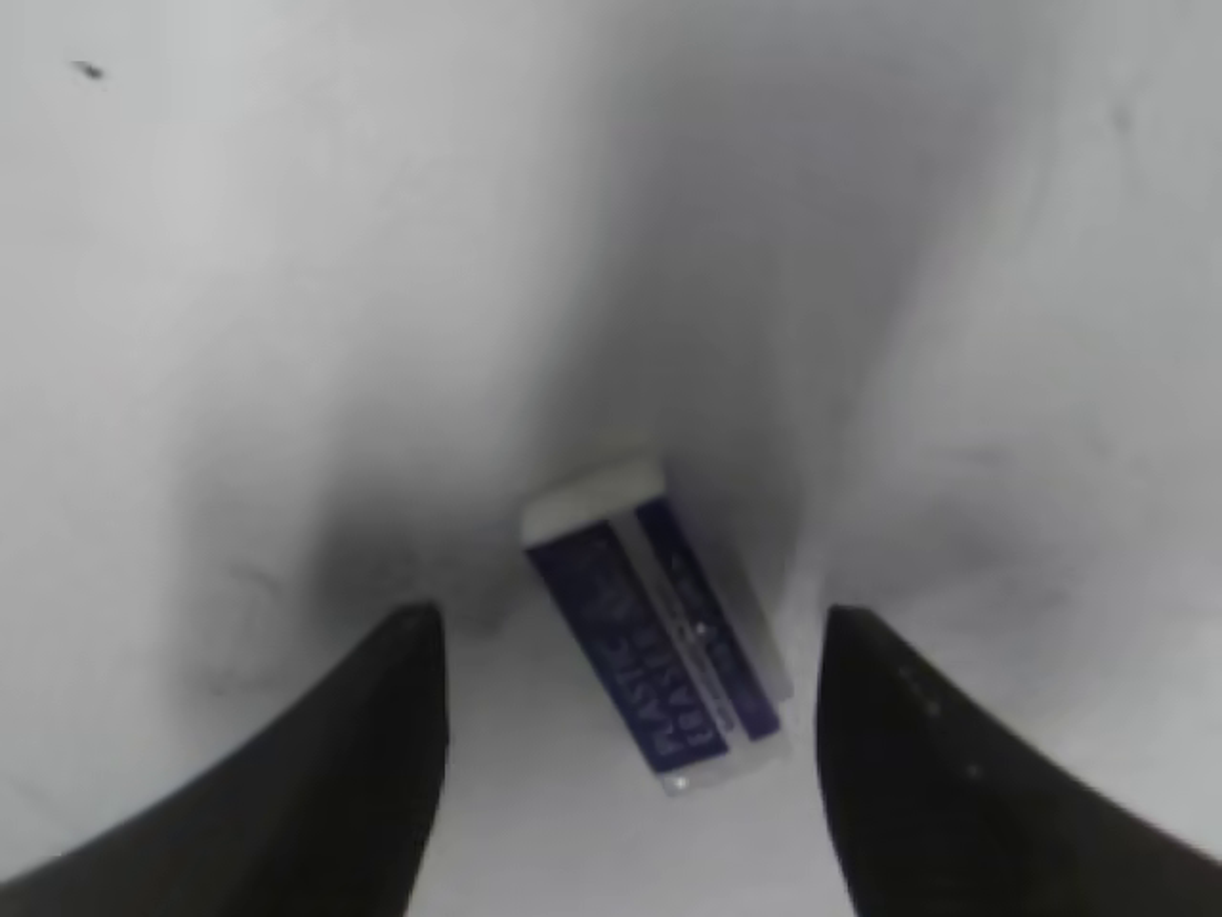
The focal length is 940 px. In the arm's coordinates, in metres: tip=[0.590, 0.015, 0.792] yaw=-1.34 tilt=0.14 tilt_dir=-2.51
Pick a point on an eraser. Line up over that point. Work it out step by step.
Eraser: pixel (659, 619)
Spot straight below the gripper: (627, 645)
Error right in the image ≈ 0.004 m
Error up in the image ≈ 0.004 m
Image right, in the arm's axes = (cos(yaw), sin(yaw)) = (cos(-1.34), sin(-1.34)) = (0.229, -0.973)
Image up, in the arm's axes = (-sin(yaw), cos(yaw)) = (0.973, 0.229)
Move = error right · image right + error up · image up = 0.004 · (0.229, -0.973) + 0.004 · (0.973, 0.229) = (0.005, -0.003) m
New position = tip + move = (0.590, 0.015) + (0.005, -0.003) = (0.595, 0.012) m
Length of the move = √(0.005² + (-0.003)²) = 0.006 m
Lined up to begin with (within 0.02 m)? 0.006 < 0.02, so yes
